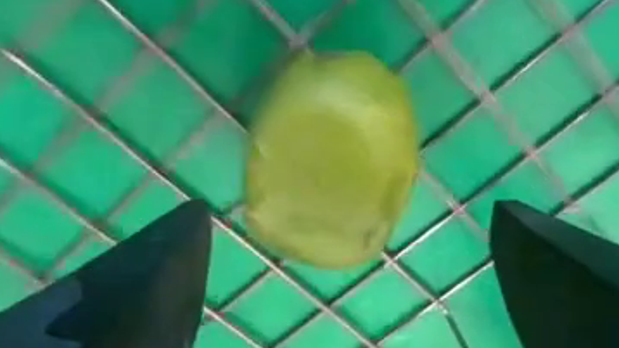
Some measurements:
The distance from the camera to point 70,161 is 16.9 centimeters.
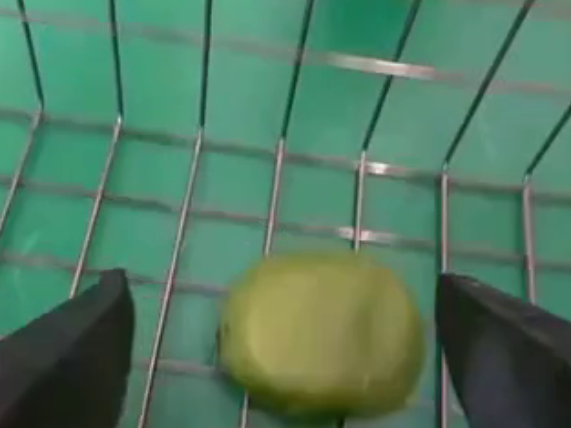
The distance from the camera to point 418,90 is 21.5 centimeters.
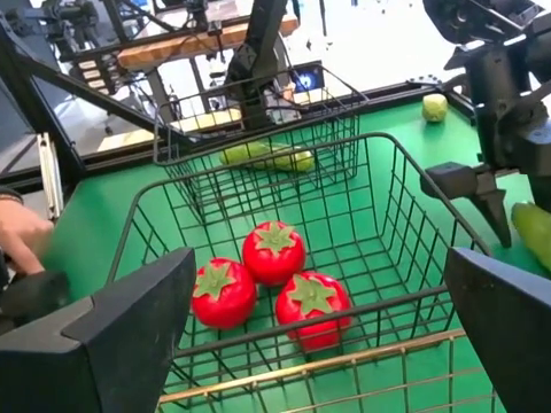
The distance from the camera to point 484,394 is 29.1 centimeters.
